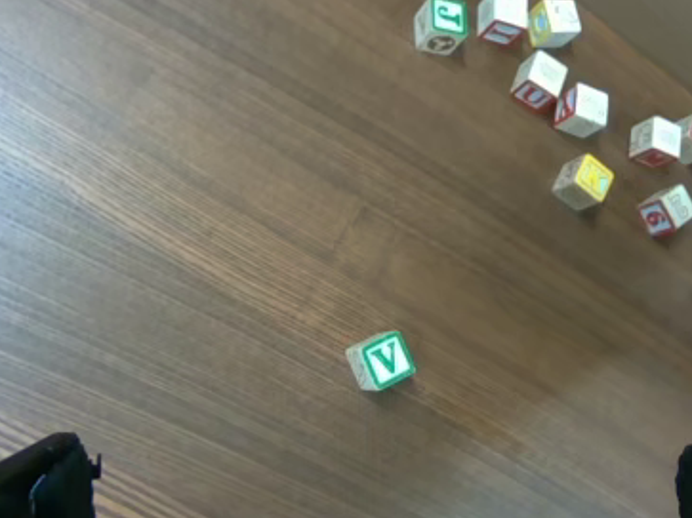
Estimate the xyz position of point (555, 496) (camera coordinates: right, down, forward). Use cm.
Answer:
(15.3, 17.3, 44.1)

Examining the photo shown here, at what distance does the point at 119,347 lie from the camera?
0.377 metres

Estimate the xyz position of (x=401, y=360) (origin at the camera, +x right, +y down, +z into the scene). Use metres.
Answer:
(0.036, 0.065, 0.396)

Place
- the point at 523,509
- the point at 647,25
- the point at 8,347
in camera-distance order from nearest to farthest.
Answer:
the point at 8,347, the point at 523,509, the point at 647,25

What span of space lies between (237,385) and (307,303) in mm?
69

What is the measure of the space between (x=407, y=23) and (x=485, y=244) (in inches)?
7.29

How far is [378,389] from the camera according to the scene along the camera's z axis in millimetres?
416

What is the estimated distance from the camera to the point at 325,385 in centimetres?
40.7

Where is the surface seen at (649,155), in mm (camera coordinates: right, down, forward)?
(260, -89, 508)

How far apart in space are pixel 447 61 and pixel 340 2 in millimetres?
95

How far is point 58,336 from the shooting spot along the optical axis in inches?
14.52

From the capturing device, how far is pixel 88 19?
41.0 centimetres

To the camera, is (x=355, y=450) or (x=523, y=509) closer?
(x=355, y=450)

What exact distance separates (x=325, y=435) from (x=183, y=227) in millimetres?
160

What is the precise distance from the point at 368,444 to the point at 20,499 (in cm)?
34.4

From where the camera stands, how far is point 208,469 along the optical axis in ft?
1.238

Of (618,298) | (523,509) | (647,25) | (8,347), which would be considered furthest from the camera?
(647,25)

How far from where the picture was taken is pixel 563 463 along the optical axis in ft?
1.466

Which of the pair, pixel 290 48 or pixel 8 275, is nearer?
pixel 8 275

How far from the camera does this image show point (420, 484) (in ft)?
1.354

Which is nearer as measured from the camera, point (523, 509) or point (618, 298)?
point (523, 509)

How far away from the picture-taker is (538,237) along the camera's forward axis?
0.480m

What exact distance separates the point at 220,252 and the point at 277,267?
0.038 m
